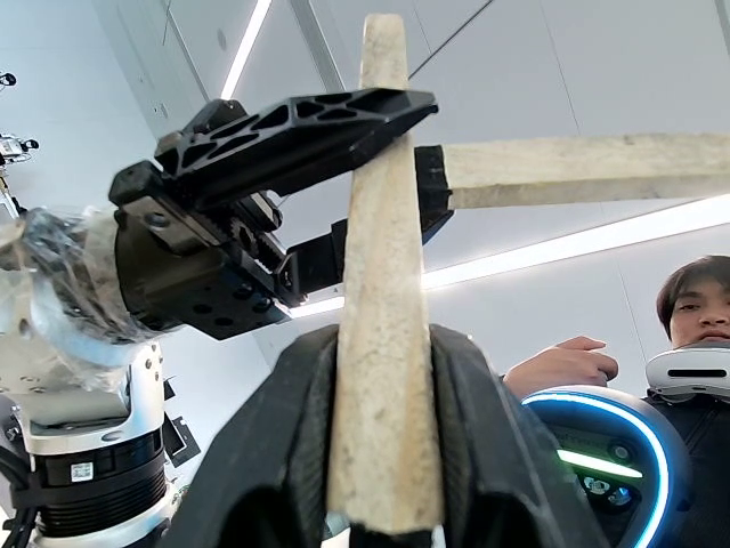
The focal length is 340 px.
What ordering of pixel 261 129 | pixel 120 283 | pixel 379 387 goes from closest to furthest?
pixel 379 387, pixel 261 129, pixel 120 283

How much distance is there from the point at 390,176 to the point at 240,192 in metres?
0.05

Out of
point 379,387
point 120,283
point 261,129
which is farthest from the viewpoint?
point 120,283

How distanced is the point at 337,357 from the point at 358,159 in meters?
0.06

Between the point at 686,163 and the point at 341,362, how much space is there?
0.453ft

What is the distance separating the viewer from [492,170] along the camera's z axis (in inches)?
4.39

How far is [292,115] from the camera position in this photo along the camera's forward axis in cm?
10.1

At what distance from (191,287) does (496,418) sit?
119mm

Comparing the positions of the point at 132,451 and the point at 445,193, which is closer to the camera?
the point at 445,193

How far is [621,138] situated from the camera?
12.1 cm

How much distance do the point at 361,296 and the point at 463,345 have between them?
27 mm

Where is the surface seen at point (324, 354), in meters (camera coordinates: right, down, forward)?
(-0.011, 0.011, 0.073)

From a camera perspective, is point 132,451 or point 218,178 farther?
point 132,451

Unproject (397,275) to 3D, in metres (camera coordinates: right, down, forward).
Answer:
(0.005, -0.006, 0.086)

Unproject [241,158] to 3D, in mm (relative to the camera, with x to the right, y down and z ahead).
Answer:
(-40, -42, 102)

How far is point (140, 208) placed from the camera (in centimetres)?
10.6

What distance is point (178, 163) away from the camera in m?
0.11

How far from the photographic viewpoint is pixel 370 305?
3.21 inches

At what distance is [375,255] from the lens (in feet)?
0.29

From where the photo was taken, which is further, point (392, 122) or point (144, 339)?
point (144, 339)

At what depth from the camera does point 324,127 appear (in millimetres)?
101

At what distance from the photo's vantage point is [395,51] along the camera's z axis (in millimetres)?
127
